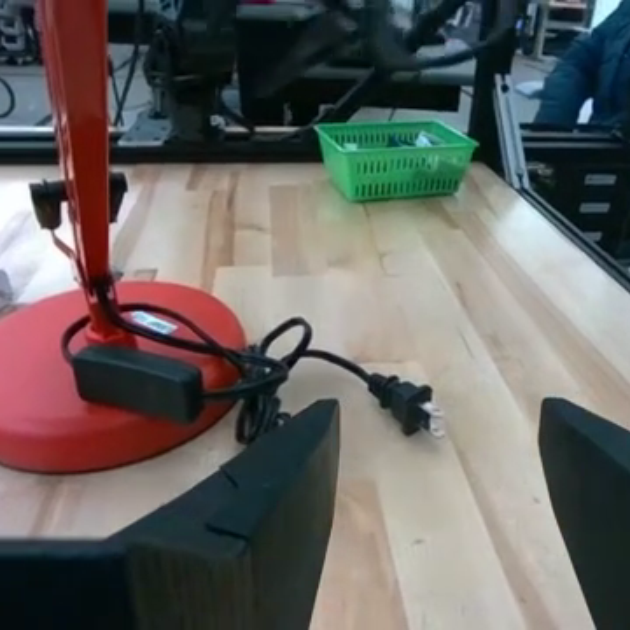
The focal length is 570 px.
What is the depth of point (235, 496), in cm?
6.7
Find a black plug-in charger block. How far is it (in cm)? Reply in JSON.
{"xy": [130, 378], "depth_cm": 24.9}
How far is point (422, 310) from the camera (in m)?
0.40
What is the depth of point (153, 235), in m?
0.49
